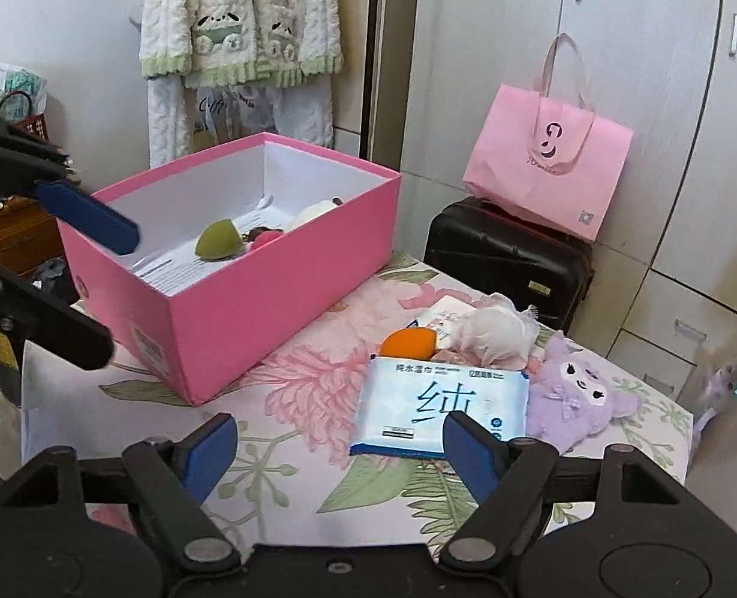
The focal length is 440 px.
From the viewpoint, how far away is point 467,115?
1005 millimetres

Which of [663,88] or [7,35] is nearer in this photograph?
[663,88]

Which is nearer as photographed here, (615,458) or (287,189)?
(615,458)

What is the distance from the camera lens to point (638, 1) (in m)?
0.644

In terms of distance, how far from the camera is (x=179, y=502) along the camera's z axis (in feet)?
0.216

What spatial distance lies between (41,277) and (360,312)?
106.1 cm

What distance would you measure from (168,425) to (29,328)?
0.720 feet

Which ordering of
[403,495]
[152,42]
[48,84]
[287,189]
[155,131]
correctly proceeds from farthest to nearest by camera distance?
[48,84], [155,131], [152,42], [287,189], [403,495]

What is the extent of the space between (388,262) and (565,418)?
271 millimetres

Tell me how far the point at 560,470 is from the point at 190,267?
1.477 ft

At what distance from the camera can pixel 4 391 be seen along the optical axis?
73.8cm

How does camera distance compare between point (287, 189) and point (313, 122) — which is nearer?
point (287, 189)

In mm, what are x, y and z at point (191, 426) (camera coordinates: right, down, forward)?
(-132, 96, 309)

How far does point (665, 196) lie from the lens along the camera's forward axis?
32.10 inches

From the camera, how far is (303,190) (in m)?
0.534

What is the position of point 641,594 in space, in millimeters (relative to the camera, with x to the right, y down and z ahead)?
(35, 36, 39)

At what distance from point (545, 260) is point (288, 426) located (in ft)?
2.268

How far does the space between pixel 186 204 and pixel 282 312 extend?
0.685ft

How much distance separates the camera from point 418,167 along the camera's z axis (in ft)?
3.768

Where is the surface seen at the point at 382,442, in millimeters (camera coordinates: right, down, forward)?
(10, 99, 299)

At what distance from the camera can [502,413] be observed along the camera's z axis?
0.303 m

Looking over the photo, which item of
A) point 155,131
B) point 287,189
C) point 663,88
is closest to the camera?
point 287,189

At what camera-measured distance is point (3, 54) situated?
912 millimetres
